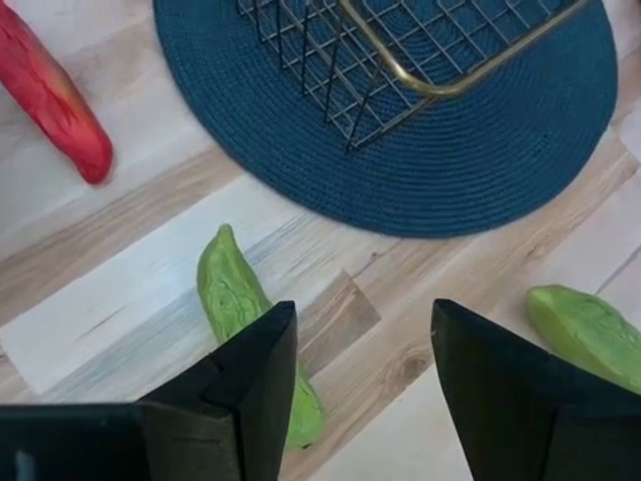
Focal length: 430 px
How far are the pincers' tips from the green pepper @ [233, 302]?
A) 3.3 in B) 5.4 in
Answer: B
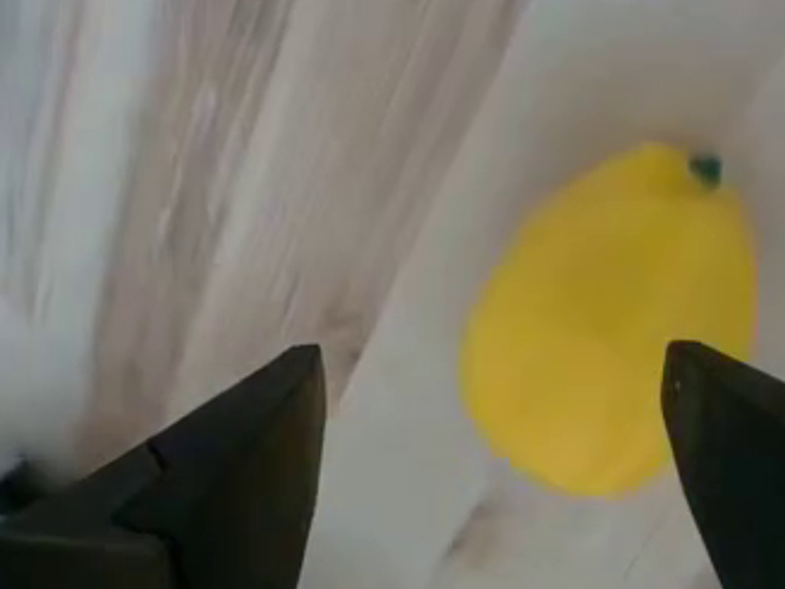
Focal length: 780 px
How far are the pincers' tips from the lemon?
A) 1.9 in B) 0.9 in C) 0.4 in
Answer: A
